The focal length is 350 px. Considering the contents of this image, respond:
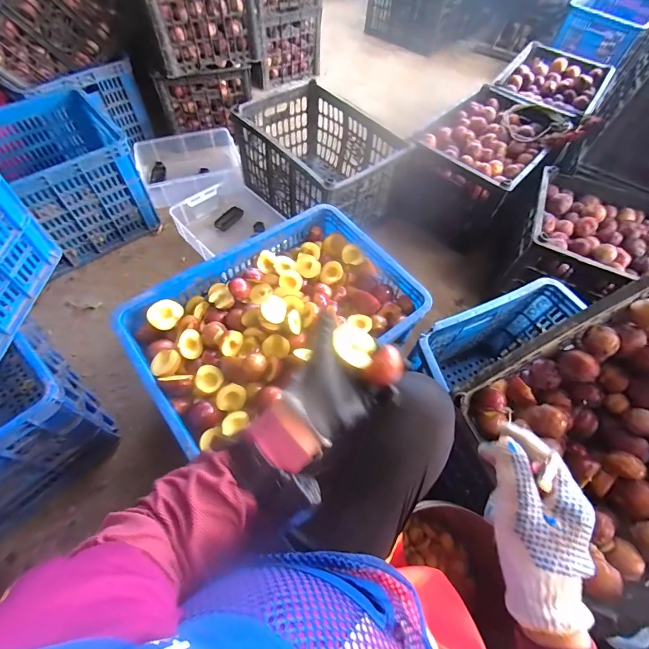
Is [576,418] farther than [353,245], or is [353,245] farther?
[353,245]

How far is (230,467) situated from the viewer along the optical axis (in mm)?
340

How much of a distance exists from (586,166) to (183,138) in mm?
1371

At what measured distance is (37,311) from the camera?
0.960 meters

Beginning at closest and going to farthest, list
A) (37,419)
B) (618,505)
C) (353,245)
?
(618,505) < (37,419) < (353,245)

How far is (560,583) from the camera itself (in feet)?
0.862

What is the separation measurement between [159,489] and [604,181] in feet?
4.305

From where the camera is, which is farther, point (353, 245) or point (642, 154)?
point (642, 154)

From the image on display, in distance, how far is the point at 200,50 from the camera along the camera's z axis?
1183mm

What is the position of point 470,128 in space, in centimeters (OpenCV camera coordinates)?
(47.6, -63.9, 114.0)

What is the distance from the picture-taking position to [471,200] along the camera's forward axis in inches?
40.92

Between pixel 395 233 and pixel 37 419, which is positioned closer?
pixel 37 419

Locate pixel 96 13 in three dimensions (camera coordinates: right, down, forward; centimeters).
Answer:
(-61.3, -83.7, 93.8)

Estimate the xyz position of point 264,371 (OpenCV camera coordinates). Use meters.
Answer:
(-0.111, 0.089, 0.652)

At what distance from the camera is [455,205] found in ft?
3.499

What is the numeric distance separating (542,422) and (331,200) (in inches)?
32.14

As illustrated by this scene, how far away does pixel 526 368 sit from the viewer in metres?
0.651

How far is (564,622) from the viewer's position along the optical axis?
25.6cm

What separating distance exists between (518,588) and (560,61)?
1825mm

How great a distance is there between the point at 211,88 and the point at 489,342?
4.292 feet

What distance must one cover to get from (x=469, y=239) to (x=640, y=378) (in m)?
0.622

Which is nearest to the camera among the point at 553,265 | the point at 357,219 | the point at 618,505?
the point at 618,505

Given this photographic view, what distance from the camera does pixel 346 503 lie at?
0.453m
